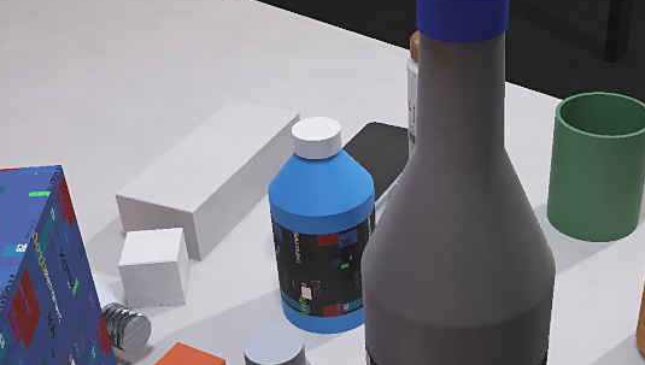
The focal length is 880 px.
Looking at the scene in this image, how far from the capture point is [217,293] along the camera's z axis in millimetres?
631

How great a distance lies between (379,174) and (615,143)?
0.21 meters

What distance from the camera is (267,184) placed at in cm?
73.4

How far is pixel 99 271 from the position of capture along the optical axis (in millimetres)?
664

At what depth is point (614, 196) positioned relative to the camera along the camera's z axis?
0.63 meters

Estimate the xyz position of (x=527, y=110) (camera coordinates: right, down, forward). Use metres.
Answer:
(0.196, -0.070, 0.834)

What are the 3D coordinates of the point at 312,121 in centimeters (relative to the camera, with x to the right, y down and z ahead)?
(-0.6, -3.8, 54.9)

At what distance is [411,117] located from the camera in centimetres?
67.5

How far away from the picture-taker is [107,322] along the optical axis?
0.56m

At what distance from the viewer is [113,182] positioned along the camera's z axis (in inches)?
30.37

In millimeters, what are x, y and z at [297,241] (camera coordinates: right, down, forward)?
(-16, 37, 550)

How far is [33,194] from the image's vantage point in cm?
39.2

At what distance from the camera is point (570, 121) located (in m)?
0.67
